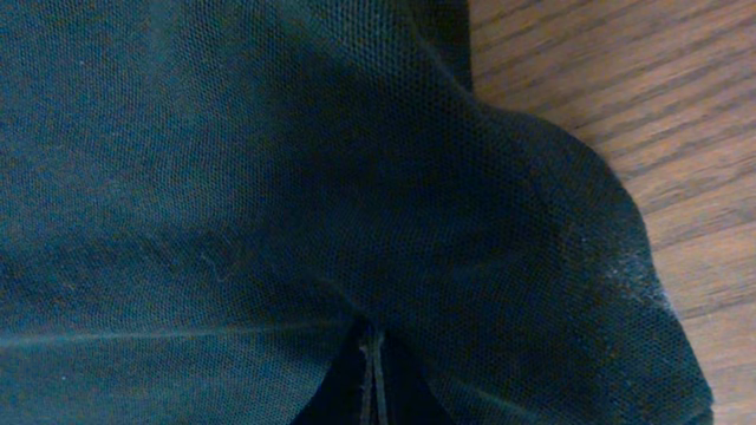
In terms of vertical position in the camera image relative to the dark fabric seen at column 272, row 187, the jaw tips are further down.
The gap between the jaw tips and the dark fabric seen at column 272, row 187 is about 0.05 meters.
